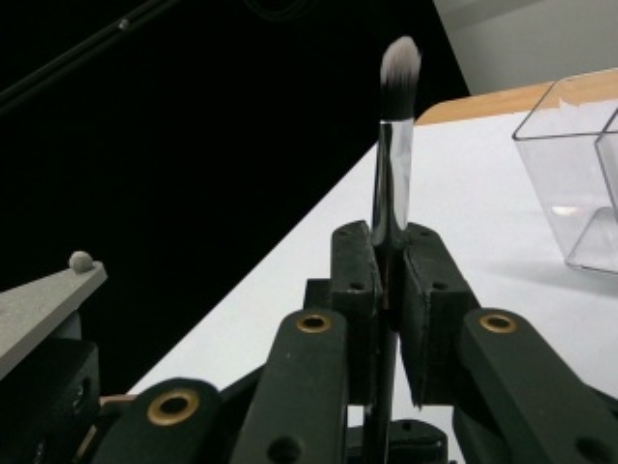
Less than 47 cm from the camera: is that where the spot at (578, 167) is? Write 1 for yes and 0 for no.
1
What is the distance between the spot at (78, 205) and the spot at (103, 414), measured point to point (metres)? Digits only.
1.101
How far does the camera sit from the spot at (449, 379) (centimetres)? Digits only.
7.9
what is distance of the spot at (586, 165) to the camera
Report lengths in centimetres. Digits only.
19.4
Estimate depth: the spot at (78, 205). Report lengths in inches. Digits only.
43.6
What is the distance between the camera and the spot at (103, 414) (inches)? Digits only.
5.5
